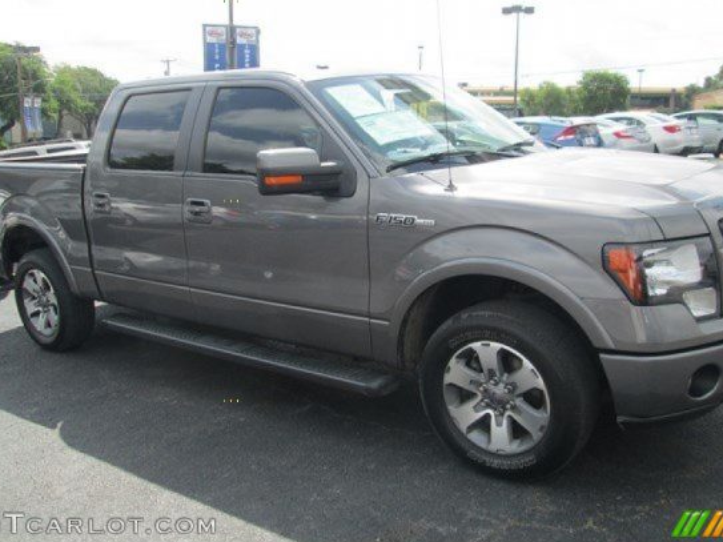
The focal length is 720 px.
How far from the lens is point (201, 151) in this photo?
4.28m

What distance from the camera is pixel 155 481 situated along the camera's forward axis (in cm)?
357

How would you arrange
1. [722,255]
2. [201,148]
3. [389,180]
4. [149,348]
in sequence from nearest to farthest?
[722,255] < [389,180] < [201,148] < [149,348]

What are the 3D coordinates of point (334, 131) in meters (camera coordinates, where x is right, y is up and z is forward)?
(-0.14, 0.72, 3.69)

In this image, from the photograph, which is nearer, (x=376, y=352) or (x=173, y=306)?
(x=376, y=352)

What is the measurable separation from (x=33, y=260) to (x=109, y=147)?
4.11 feet

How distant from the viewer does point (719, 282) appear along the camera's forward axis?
9.57 feet

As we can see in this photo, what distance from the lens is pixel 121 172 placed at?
4719 mm

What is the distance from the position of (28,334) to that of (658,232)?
16.9 ft

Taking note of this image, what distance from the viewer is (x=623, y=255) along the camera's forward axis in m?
2.83

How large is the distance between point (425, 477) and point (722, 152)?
21471mm

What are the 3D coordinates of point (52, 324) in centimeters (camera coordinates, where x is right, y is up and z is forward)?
(-235, -40, 552)

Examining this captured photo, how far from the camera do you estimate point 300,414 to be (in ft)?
13.9

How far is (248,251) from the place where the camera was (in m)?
4.04

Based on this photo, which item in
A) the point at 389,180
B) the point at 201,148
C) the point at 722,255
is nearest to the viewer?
the point at 722,255

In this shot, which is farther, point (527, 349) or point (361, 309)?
point (361, 309)

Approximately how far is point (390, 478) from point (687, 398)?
1396 mm

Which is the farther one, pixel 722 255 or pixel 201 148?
pixel 201 148

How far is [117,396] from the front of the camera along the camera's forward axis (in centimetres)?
471

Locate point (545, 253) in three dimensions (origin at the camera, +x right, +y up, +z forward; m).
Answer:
(0.78, 0.07, 3.00)

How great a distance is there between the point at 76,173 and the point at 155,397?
5.50 ft

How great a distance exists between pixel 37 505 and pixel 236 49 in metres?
20.2

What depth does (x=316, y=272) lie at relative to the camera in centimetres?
376
